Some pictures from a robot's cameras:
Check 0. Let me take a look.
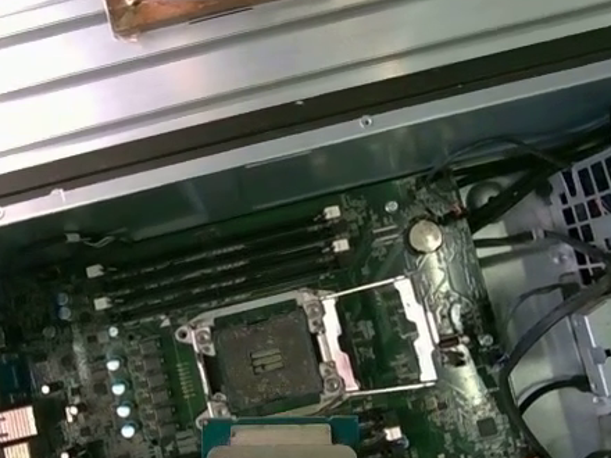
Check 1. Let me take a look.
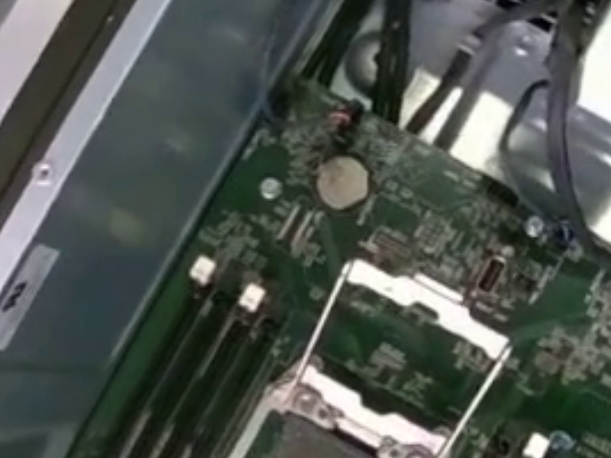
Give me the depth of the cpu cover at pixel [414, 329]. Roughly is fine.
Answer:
Approximately 336 millimeters.
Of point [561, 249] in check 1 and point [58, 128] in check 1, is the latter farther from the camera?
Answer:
No.
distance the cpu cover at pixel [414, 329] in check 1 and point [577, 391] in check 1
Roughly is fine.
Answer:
Approximately 65 millimeters.
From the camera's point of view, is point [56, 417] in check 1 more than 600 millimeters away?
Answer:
No.
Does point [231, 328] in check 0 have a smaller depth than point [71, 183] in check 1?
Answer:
No.
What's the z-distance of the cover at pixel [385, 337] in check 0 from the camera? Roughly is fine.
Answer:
Approximately 343 millimeters.
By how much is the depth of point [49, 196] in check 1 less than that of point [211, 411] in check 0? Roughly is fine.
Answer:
122 millimeters.
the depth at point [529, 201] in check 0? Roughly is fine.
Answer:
Approximately 383 millimeters.
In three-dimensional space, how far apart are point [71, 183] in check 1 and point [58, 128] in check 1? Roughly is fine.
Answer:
Approximately 12 millimeters.
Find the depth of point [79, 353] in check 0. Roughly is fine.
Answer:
Approximately 325 millimeters.
